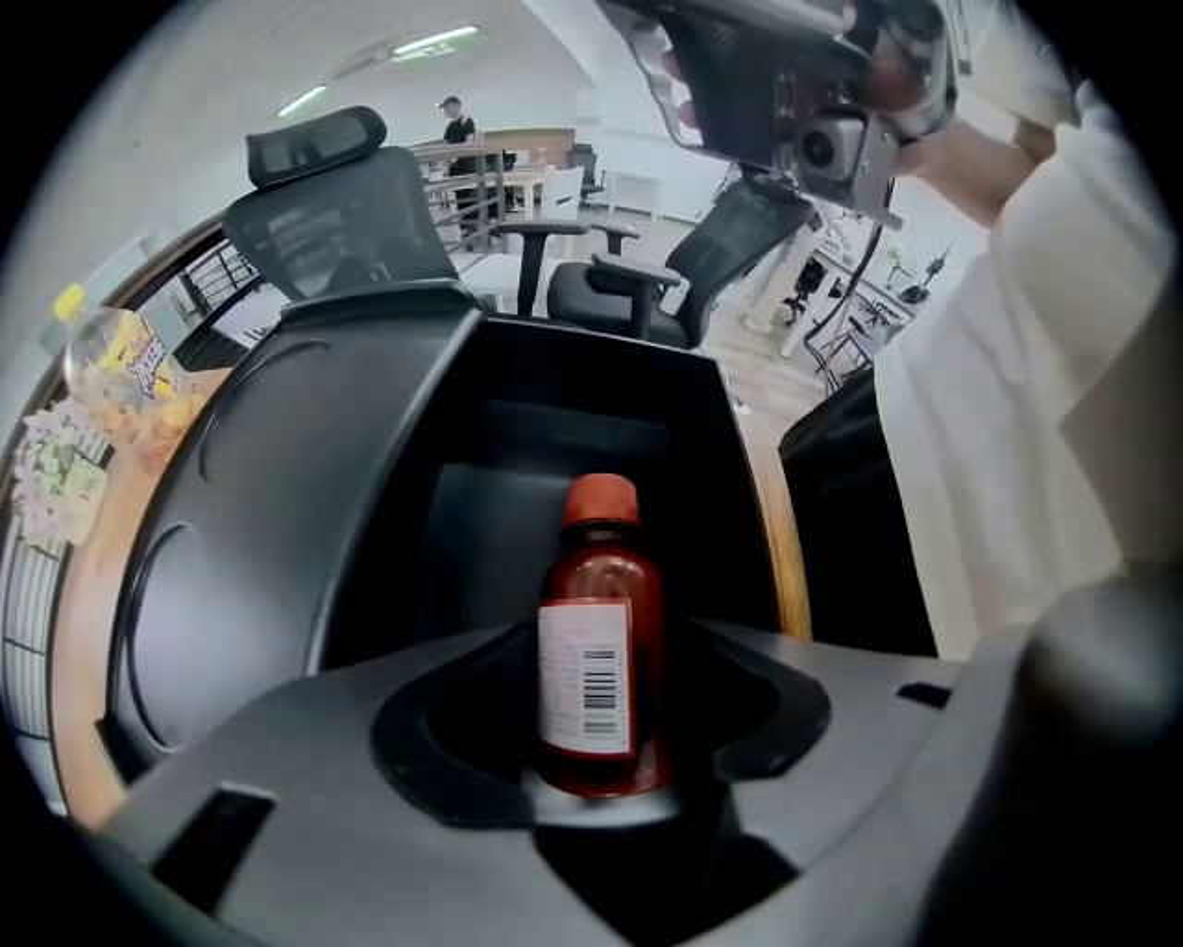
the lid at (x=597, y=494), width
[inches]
Roughly 0.6in
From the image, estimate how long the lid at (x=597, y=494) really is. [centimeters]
Roughly 2.5cm
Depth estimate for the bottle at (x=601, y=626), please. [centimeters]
Roughly 7.8cm
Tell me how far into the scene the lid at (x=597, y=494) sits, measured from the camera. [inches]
Roughly 3.8in
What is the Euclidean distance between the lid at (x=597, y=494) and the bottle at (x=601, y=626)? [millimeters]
Roughly 43mm
